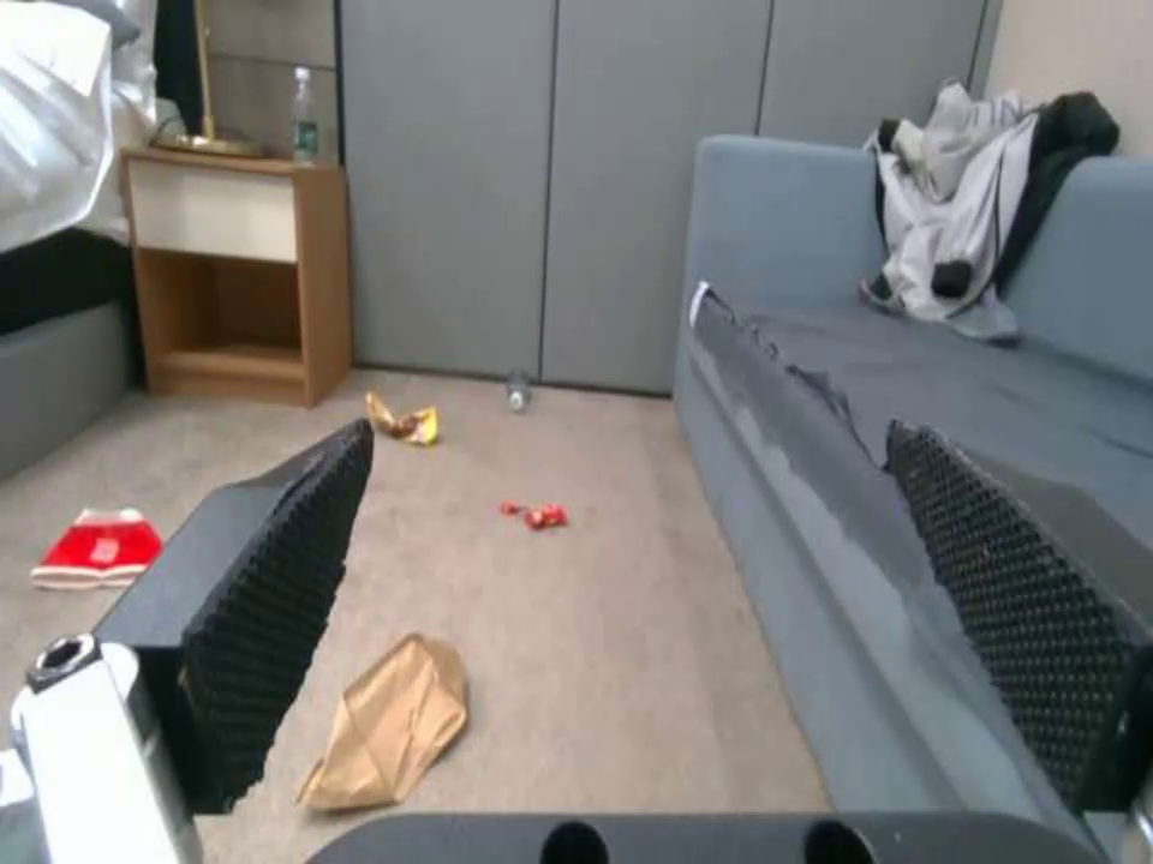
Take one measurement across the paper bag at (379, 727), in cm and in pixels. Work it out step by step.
Actual size ≈ 12.7 cm
Edge pixels: (342, 697), (428, 769)
Size in pixels = √((428 − 342)² + (769 − 697)²) = 112 px
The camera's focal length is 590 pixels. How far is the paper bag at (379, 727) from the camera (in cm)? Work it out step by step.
Depth = focal length × actual size / size in pixels = 590 × 12.7 / 112 = 66.9 cm
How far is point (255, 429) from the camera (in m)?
1.370
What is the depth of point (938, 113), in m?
1.559
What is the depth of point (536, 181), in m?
1.701
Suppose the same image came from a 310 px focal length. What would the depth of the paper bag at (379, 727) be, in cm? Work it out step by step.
Depth = focal length × actual size / size in pixels = 310 × 12.7 / 112 = 35.2 cm
